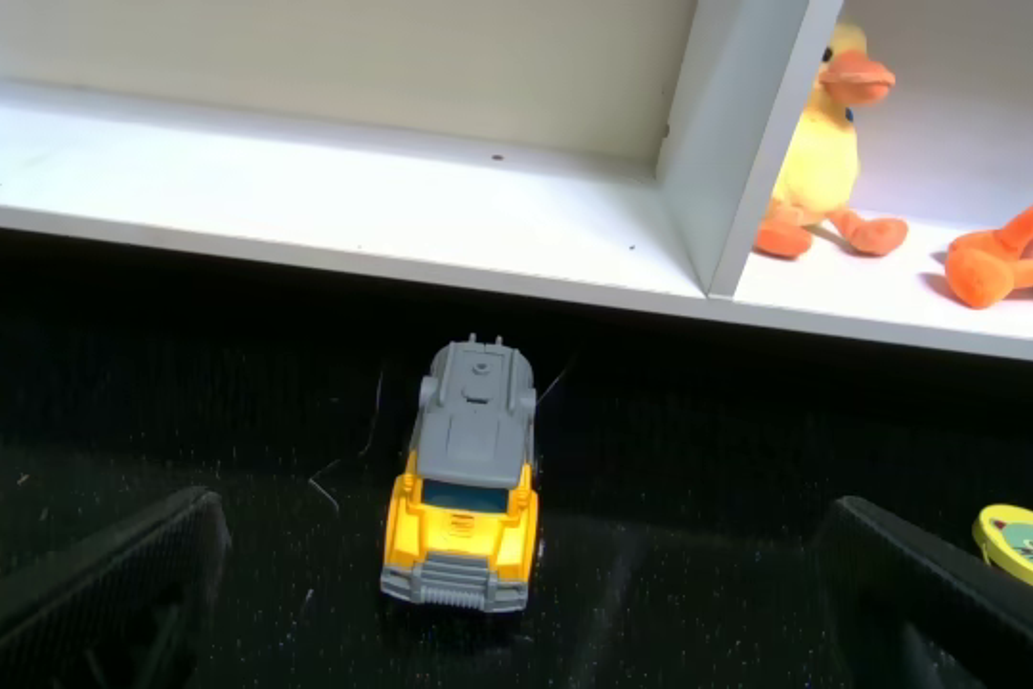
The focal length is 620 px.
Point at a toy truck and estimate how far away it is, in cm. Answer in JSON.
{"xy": [465, 500], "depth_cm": 23.4}
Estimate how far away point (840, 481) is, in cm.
33.9
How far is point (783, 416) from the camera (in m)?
0.381
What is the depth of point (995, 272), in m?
0.312
